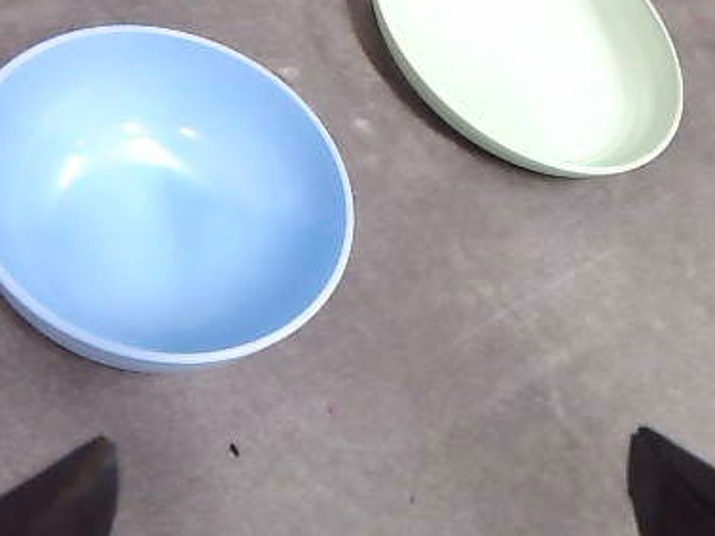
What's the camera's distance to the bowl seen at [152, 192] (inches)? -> Depth: 13.7 inches.
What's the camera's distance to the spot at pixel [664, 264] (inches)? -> Depth: 18.4 inches.
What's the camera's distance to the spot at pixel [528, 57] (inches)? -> Depth: 19.5 inches.
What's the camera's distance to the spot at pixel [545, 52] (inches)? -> Depth: 19.9 inches.
